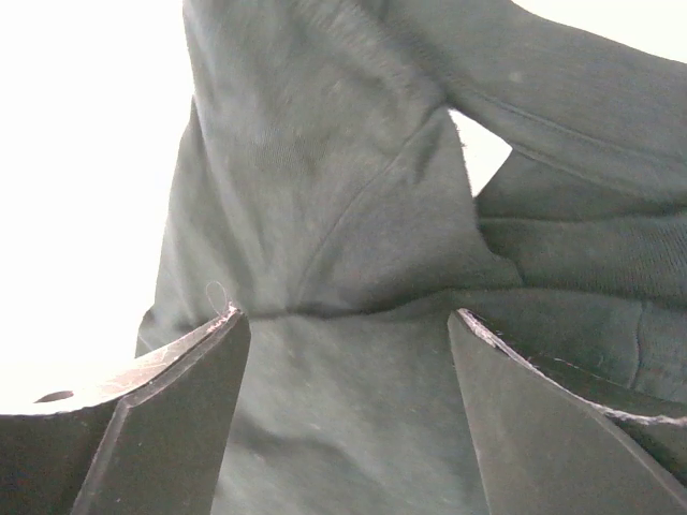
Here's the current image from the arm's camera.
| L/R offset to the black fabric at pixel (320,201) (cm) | 1.0 left |
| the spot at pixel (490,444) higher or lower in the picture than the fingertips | lower |
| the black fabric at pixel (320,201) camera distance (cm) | 15.4 |
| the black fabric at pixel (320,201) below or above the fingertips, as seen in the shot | above |
